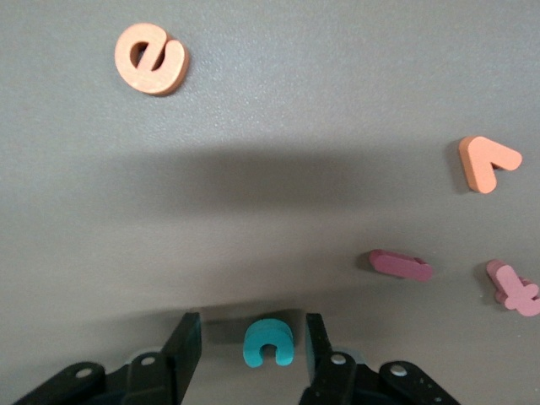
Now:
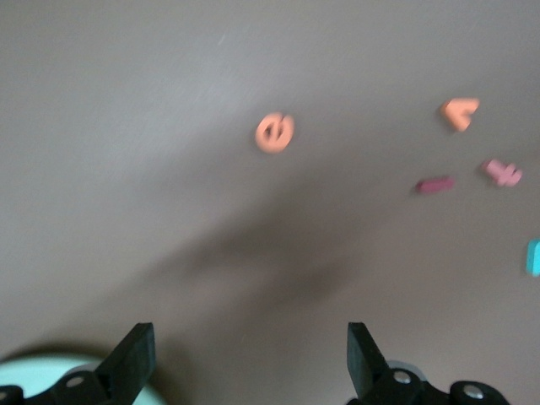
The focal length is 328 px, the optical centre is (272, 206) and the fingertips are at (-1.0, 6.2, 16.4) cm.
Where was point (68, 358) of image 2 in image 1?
out of view
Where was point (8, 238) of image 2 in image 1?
out of view
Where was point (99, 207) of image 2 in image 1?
out of view
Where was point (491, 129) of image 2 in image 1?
[525, 213]
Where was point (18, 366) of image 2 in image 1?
out of view
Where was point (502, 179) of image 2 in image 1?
[512, 300]
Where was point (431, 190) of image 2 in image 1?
[391, 269]
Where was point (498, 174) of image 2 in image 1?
[508, 289]
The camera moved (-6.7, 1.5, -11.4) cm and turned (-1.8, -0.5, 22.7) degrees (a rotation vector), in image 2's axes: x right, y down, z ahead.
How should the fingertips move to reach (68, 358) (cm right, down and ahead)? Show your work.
Match in image 1: out of view, so can't triangulate
Depth ~ 25.1 cm
Right of the camera ~ -15.8 cm
Down from the camera ~ 11.8 cm
From the fingertips = (right, down, depth) - fingertips = (-15.8, 11.8, 25.1) - (-1.0, 6.2, 16.4) = (-14.8, 5.6, 8.7) cm
Between the fingers? no
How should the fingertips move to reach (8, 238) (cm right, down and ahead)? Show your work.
Match in image 1: out of view, so can't triangulate
Depth ~ 23.6 cm
Right of the camera ~ -19.3 cm
Down from the camera ~ 2.3 cm
From the fingertips = (right, down, depth) - fingertips = (-19.3, 2.3, 23.6) - (-1.0, 6.2, 16.4) = (-18.3, -3.9, 7.2) cm
Between the fingers? no
